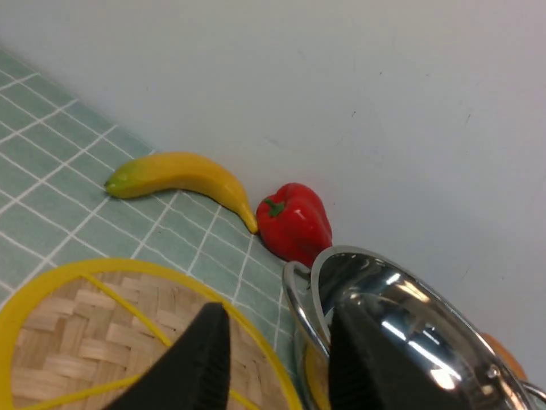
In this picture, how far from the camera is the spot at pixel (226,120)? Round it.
55 cm
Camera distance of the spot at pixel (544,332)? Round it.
64 cm
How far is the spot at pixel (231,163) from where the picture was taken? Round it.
57 cm
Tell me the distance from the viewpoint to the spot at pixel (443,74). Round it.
52 cm
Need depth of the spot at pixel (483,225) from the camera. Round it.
58 cm
